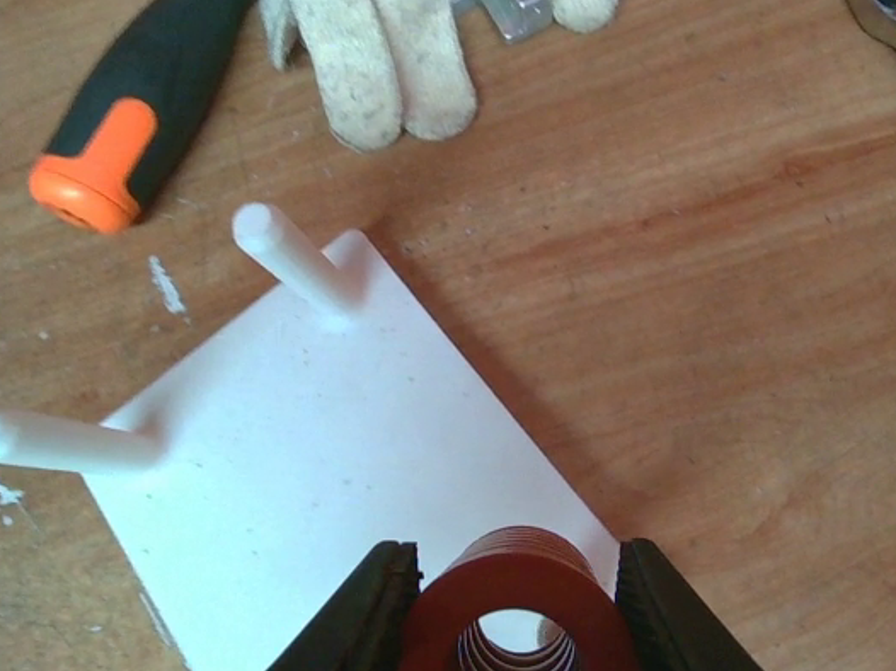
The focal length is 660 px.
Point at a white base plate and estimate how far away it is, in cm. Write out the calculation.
Pixel: (324, 441)
Endpoints: (178, 648), (496, 399)
Apparent span = √((496 - 178)² + (648 - 399)²) = 404 px
Physical span ≈ 11.9 cm
Depth = focal length · physical span / apparent span = 660 · 11.9 / 404 = 19.4 cm
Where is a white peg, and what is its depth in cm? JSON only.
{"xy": [11, 436], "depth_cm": 15.7}
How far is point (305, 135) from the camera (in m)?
0.255
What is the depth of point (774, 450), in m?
0.204
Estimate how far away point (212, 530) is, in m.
0.202
